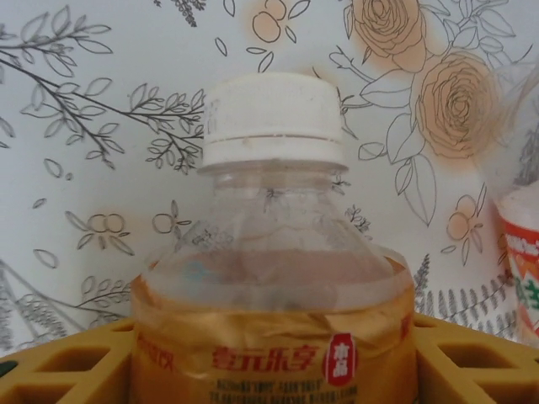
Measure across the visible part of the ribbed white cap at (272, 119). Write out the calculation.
Physical size ≈ 1.8 cm
Endpoints: (272, 73), (273, 159)
Size in the image = √((273 - 272)² + (159 - 73)²) = 86 px
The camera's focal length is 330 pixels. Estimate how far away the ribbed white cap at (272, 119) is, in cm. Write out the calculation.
Distance from the camera = focal length · physical size / size in the image = 330 · 1.8 / 86 = 6.9 cm
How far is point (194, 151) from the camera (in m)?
0.094
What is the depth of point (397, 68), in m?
0.110
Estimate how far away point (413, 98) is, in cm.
11.3
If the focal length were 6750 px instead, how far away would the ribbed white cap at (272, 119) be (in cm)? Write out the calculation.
Distance from the camera = focal length · physical size / size in the image = 6750 · 1.8 / 86 = 141.3 cm
